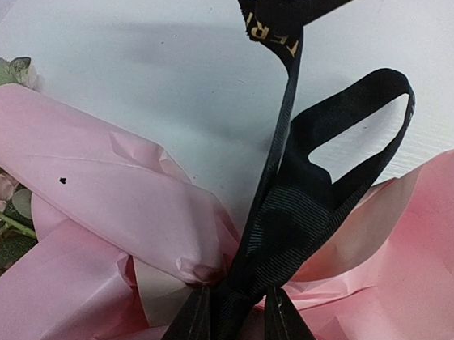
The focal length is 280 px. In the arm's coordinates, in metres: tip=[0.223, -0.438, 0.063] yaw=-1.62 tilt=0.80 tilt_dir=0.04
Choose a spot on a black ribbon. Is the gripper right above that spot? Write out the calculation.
Black ribbon: pixel (298, 210)
Going straight down, the gripper lands at: (242, 298)
Error right in the image: about 0.020 m
Error up in the image: about 0.031 m
Image right, in the arm's axes = (cos(yaw), sin(yaw)) = (cos(-1.62), sin(-1.62)) = (-0.049, -0.999)
Image up, in the arm's axes = (-sin(yaw), cos(yaw)) = (0.999, -0.049)
Move = error right * image right + error up * image up = 0.020 * (-0.049, -0.999) + 0.031 * (0.999, -0.049) = (0.030, -0.021) m
Target = tip + move = (0.223, -0.438) + (0.030, -0.021) = (0.253, -0.459) m
Distance to move = sqrt(0.030^2 + (-0.021)^2) = 0.037 m
Lined up (within 0.02 m)? 0.037 >= 0.02, so no
